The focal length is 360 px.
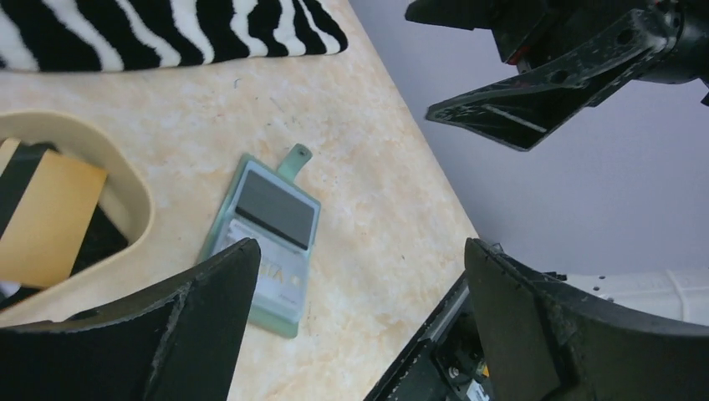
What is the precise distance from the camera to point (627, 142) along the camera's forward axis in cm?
62.6

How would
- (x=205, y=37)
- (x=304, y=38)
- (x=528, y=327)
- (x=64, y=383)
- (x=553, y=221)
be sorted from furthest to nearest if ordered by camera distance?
(x=553, y=221) > (x=304, y=38) > (x=205, y=37) > (x=528, y=327) > (x=64, y=383)

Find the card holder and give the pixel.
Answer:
(266,238)

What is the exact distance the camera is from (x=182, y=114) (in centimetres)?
33.8

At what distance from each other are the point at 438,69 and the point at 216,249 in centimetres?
64.2

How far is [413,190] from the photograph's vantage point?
0.610 metres

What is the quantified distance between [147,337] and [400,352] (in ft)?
1.277

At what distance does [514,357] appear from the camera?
10.0 centimetres

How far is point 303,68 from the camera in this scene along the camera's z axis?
0.523m

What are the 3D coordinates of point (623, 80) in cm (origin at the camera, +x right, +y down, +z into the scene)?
(14.4, -6.6, 19.5)

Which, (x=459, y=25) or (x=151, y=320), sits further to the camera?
(x=459, y=25)

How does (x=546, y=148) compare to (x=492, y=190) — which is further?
(x=492, y=190)

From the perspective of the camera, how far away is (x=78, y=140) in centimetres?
23.7

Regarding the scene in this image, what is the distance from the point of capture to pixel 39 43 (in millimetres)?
250

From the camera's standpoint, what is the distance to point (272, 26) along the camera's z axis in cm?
48.3

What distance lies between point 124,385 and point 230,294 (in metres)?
0.051

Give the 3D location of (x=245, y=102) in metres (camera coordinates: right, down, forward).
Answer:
(-0.130, -0.111, 0.407)

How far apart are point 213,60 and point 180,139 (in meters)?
0.113
